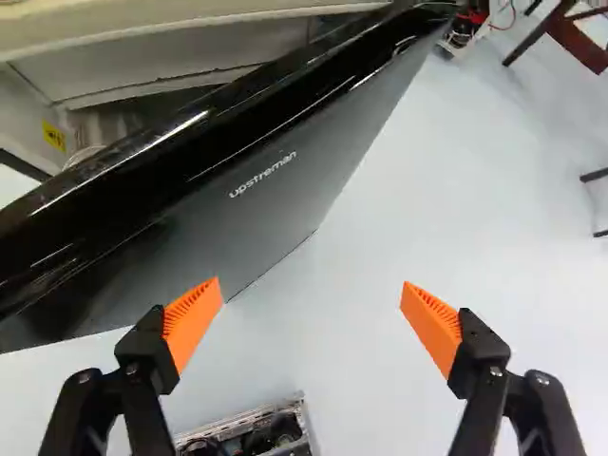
more distant: the spot at pixel [573, 170] or the small yellow label @ [55, 137] ... the spot at pixel [573, 170]
the spot at pixel [69, 93] camera range ... 0.259 m
the spot at pixel [563, 203] range from camera ... 1.191 m
